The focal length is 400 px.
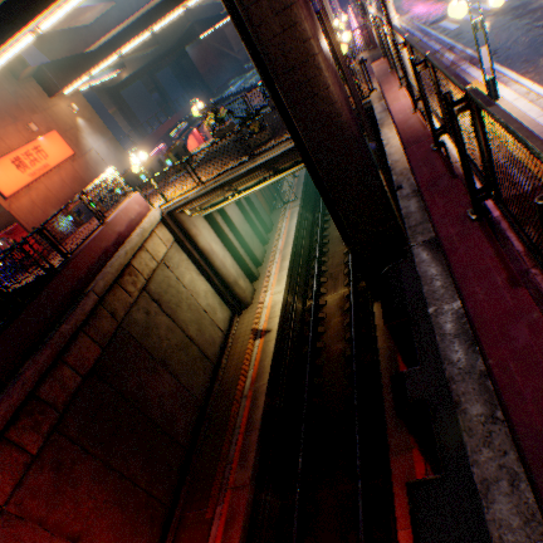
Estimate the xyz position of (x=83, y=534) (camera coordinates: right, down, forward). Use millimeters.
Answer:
(-4626, 6580, 9874)

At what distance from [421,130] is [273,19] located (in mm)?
5571

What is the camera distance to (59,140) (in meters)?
26.7

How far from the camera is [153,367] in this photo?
46.7 ft

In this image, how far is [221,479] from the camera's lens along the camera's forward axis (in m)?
12.5

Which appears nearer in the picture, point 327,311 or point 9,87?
point 327,311

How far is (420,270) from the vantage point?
17.3ft

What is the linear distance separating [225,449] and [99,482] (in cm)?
406

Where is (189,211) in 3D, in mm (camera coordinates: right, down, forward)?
(-3378, -2394, 17934)

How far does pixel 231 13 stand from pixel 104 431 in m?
11.8

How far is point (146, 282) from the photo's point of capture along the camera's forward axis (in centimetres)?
1564

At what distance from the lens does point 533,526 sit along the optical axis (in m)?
2.41

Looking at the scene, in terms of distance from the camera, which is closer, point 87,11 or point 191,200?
point 191,200

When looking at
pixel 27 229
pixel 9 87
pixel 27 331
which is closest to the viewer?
pixel 27 331

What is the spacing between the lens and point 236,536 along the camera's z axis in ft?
34.8

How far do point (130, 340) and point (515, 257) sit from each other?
39.8ft

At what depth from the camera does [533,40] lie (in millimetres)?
11586

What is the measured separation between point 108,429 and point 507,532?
453 inches

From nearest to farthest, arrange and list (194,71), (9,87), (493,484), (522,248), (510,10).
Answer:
(493,484), (522,248), (510,10), (9,87), (194,71)

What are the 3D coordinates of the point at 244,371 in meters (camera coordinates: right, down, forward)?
(-1.06, 4.20, 16.44)

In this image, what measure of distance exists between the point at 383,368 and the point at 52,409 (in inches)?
372

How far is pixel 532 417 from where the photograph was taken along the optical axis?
2.27m

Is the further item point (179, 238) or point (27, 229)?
point (27, 229)
